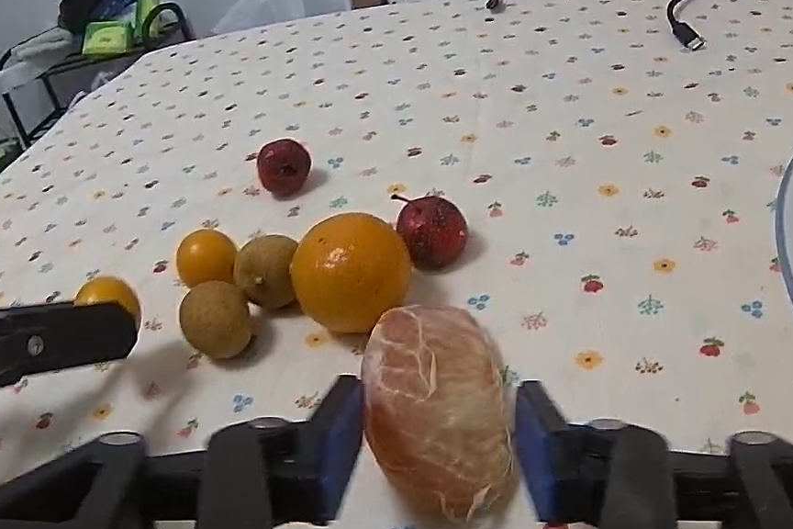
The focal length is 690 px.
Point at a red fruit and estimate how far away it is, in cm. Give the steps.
Pixel: (281, 159)
Edges: (284, 139), (284, 198)
Size in pixels = 198 - 139 = 59 px
Physical size ≈ 2.7 cm
Distance from the camera = focal length * physical size / size in pixels = 690 * 2.7 / 59 = 31.6 cm
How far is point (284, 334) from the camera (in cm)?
23.0
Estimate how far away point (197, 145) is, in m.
0.371
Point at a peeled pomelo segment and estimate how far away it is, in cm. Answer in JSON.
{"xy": [440, 436], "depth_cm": 13.1}
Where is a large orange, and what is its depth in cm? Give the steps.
Pixel: (352, 266)
Edges: (305, 310), (396, 232)
Size in pixels = sqrt((396 - 305)^2 + (310 - 232)^2) = 120 px
Physical size ≈ 3.8 cm
Distance from the camera = focal length * physical size / size in pixels = 690 * 3.8 / 120 = 21.9 cm
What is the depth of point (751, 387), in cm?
17.5
